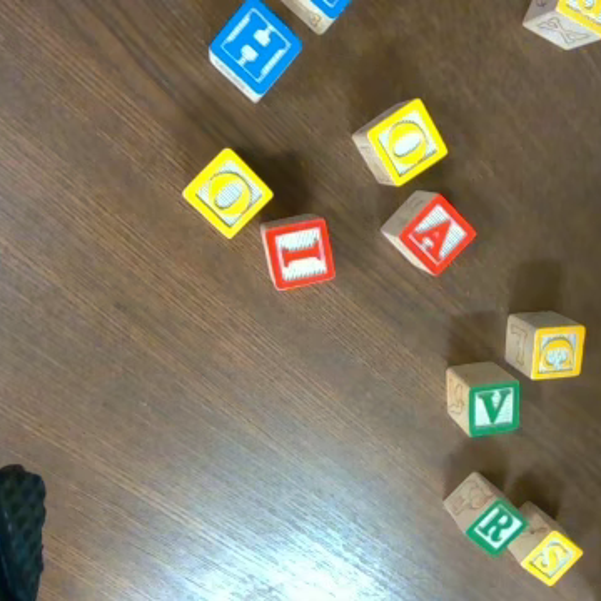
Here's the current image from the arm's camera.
Q1. How far should the jaws open to grab the yellow-faced cube at (229, 194)? Spell it out.
A1. Three centimetres.

